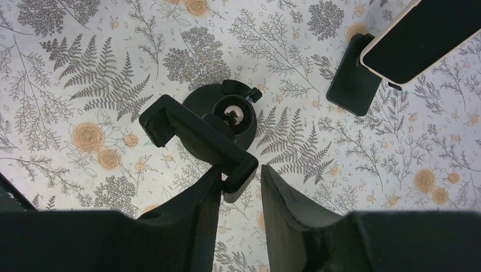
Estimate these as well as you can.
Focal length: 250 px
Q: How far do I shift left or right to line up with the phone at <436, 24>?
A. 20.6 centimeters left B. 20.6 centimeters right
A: B. 20.6 centimeters right
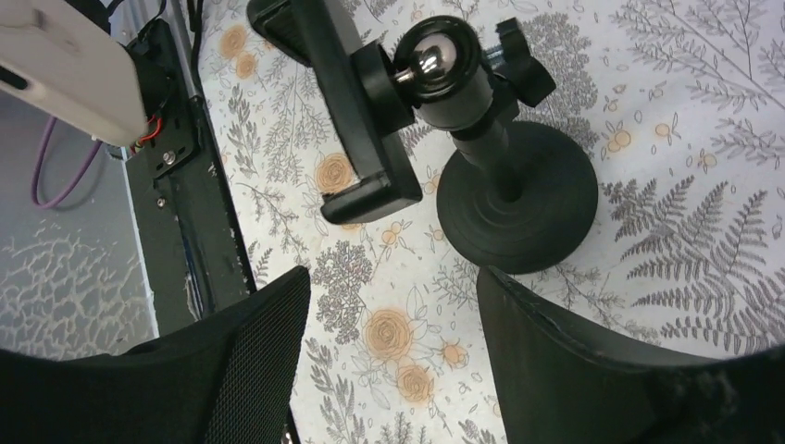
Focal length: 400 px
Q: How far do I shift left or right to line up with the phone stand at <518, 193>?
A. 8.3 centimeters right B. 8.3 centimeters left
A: A. 8.3 centimeters right
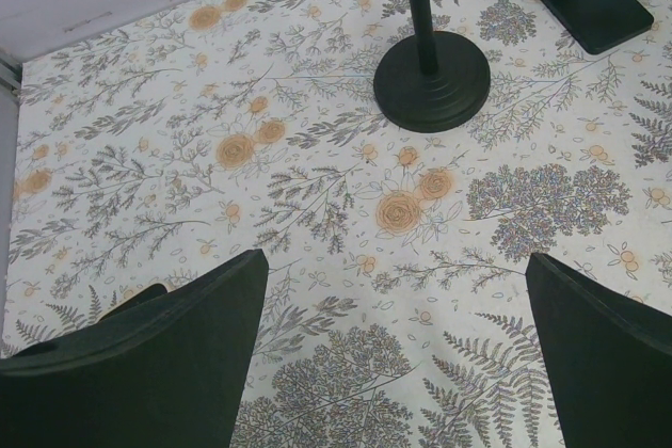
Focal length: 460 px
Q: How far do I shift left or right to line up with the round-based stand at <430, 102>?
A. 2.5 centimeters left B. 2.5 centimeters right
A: B. 2.5 centimeters right
